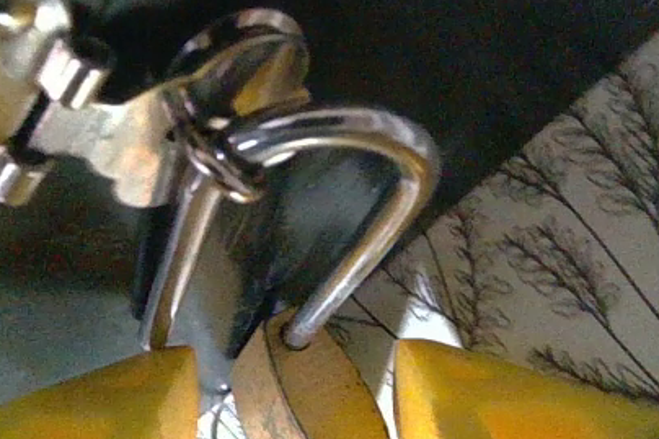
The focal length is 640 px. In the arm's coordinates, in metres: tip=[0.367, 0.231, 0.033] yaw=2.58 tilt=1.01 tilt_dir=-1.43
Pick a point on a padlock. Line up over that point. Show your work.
Padlock: at (317, 423)
Where the gripper would land: (364, 364)
Gap right in the image ≈ -0.003 m
Gap up in the image ≈ -0.008 m
Image right, in the arm's axes = (cos(yaw), sin(yaw)) = (cos(2.58), sin(2.58)) = (-0.846, 0.533)
Image up, in the arm's axes = (-sin(yaw), cos(yaw)) = (-0.533, -0.846)
Move = gap right × image right + gap up × image up = -0.003 × (-0.846, 0.533) + (-0.008) × (-0.533, -0.846) = (0.007, 0.005) m
New position = tip + move = (0.367, 0.231) + (0.007, 0.005) = (0.374, 0.236) m
Distance to move = √(0.007² + 0.005²) = 0.009 m
Lined up to begin with (within 0.02 m)? 0.009 < 0.02, so yes
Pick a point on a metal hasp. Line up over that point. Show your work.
Metal hasp: at (111, 124)
Where the gripper would land: (364, 364)
Gap right in the image ≈ 0.019 m (measured in the arm's xy plane; from this camera angle, the point appears left of the landing spot)
Gap up in the image ≈ 0.026 m
Image right, in the arm's axes = (cos(yaw), sin(yaw)) = (cos(2.58), sin(2.58)) = (-0.846, 0.533)
Image up, in the arm's axes = (-sin(yaw), cos(yaw)) = (-0.533, -0.846)
Move = gap right × image right + gap up × image up = 0.019 × (-0.846, 0.533) + 0.026 × (-0.533, -0.846) = (-0.030, -0.012) m
New position = tip + move = (0.367, 0.231) + (-0.030, -0.012) = (0.337, 0.219) m
Distance to move = √((-0.030)² + (-0.012)²) = 0.032 m
Lined up to begin with (within 0.02 m)? 0.032 ≥ 0.02, so no
